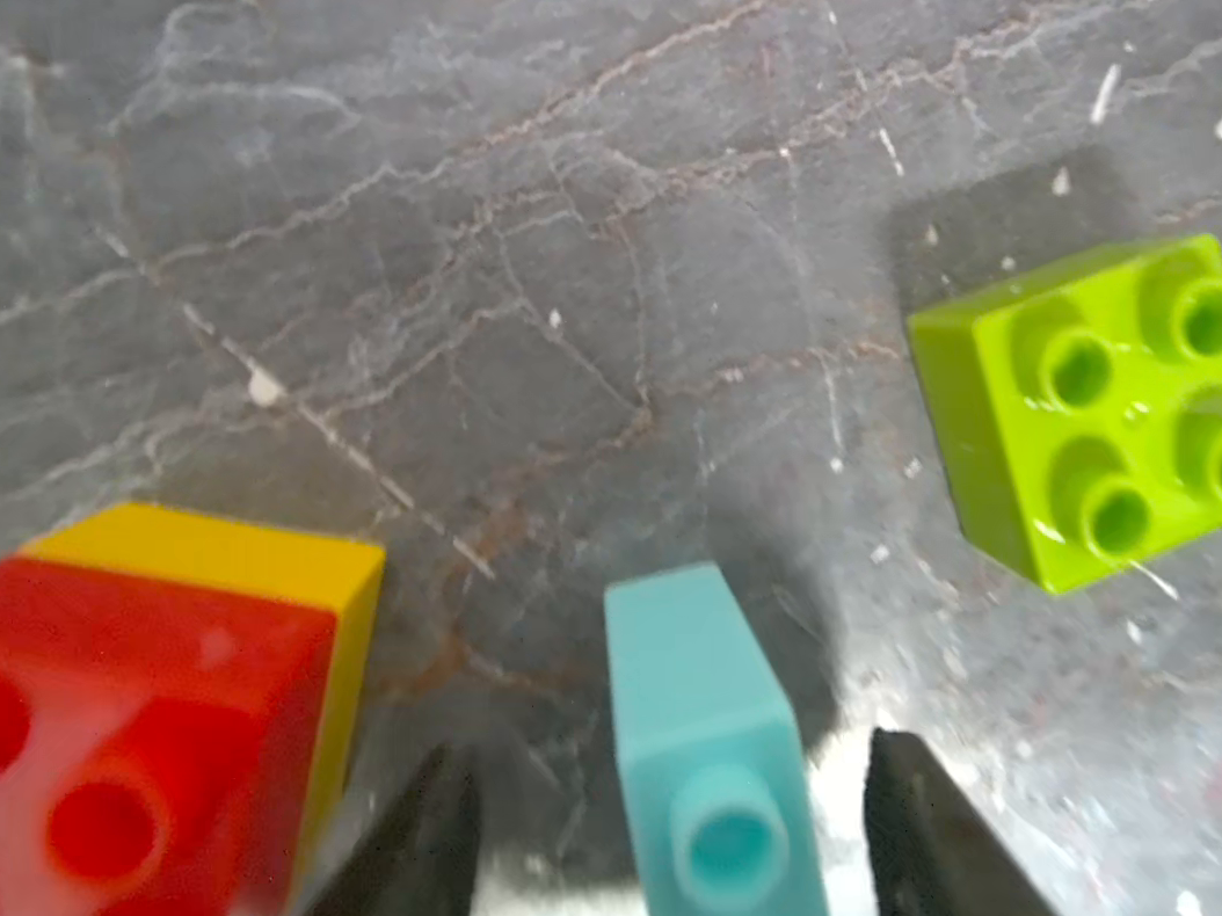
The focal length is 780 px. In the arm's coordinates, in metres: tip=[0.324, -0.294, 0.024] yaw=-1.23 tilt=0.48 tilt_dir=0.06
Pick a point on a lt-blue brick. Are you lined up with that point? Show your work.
Lt-blue brick: pixel (696, 649)
Going straight down, the gripper lands at: (674, 793)
Offset right in the picture ≈ 0.000 m
Offset up in the picture ≈ 0.021 m
Picture right, in the arm's axes = (cos(yaw), sin(yaw)) = (cos(-1.23), sin(-1.23)) = (0.334, -0.942)
Picture up, in the arm's axes = (-sin(yaw), cos(yaw)) = (0.942, 0.334)
Move = offset right × picture right + offset up × picture up = 0.000 × (0.334, -0.942) + 0.021 × (0.942, 0.334) = (0.020, 0.007) m
Target = tip + move = (0.324, -0.294) + (0.020, 0.007) = (0.344, -0.287) m
Length of the move = √(0.020² + 0.007²) = 0.021 m
Lined up (within 0.02 m)? 0.021 ≥ 0.02, so no
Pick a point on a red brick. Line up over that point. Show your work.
Red brick: pixel (43, 808)
Going straight down, the gripper lands at: (674, 793)
Offset right in the picture ≈ -0.050 m
Offset up in the picture ≈ 0.021 m
Picture right, in the arm's axes = (cos(yaw), sin(yaw)) = (cos(-1.23), sin(-1.23)) = (0.334, -0.942)
Picture up, in the arm's axes = (-sin(yaw), cos(yaw)) = (0.942, 0.334)
Move = offset right × picture right + offset up × picture up = -0.050 × (0.334, -0.942) + 0.021 × (0.942, 0.334) = (0.003, 0.054) m
Target = tip + move = (0.324, -0.294) + (0.003, 0.054) = (0.327, -0.240) m
Length of the move = √(0.003² + 0.054²) = 0.054 m
Lined up before moving (within 0.02 m)? 0.054 ≥ 0.02, so no
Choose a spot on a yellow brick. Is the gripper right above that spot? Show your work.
Yellow brick: pixel (238, 549)
Going straight down, the gripper lands at: (674, 793)
Offset right in the picture ≈ -0.050 m
Offset up in the picture ≈ 0.029 m
Picture right, in the arm's axes = (cos(yaw), sin(yaw)) = (cos(-1.23), sin(-1.23)) = (0.334, -0.942)
Picture up, in the arm's axes = (-sin(yaw), cos(yaw)) = (0.942, 0.334)
Move = offset right × picture right + offset up × picture up = -0.050 × (0.334, -0.942) + 0.029 × (0.942, 0.334) = (0.011, 0.057) m
Target = tip + move = (0.324, -0.294) + (0.011, 0.057) = (0.335, -0.237) m
Length of the move = √(0.011² + 0.057²) = 0.058 m
Lined up (within 0.02 m)? 0.058 ≥ 0.02, so no
